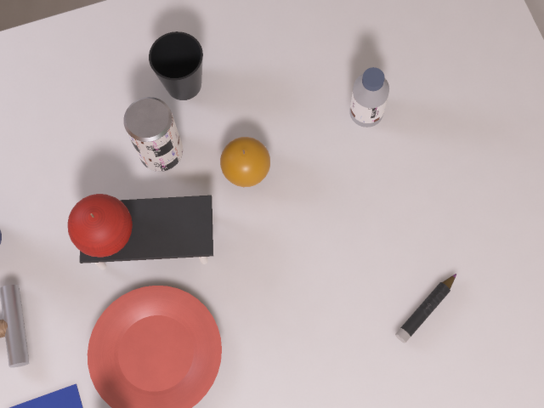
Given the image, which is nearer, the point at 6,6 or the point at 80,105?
the point at 80,105

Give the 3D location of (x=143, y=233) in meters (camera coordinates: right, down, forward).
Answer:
(-0.175, 0.040, 1.106)

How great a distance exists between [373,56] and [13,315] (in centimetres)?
65.1

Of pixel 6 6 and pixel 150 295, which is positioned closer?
pixel 150 295

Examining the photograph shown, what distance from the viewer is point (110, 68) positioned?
125.5 centimetres

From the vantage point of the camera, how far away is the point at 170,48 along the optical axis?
119.7 cm

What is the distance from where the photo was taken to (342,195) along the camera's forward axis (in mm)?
1181

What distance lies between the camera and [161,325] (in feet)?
3.689

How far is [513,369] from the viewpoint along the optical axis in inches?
43.23

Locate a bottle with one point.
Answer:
(369,98)

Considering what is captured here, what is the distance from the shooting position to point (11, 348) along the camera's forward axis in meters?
1.097

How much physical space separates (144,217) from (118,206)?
0.068 m

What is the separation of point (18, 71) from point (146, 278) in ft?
1.287

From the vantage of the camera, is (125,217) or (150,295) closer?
(125,217)

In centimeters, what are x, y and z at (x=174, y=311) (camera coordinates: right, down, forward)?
(-13.5, 14.9, 112.6)

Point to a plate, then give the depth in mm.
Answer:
[155, 350], 1114 mm

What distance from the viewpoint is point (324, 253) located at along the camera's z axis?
3.788ft

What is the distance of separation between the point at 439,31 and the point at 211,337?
1.924ft

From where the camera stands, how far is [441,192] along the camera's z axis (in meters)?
1.179
